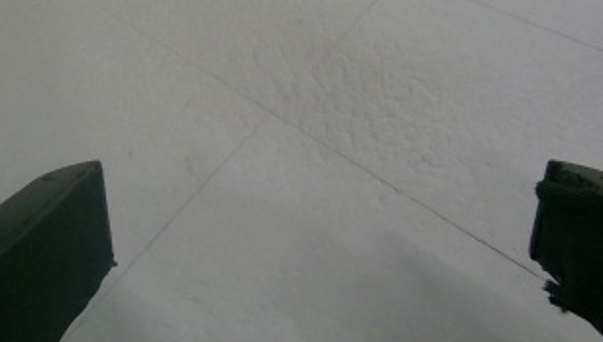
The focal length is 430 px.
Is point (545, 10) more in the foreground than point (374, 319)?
no
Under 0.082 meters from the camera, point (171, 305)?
no
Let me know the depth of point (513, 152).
0.154 meters
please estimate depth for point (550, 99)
0.162 meters
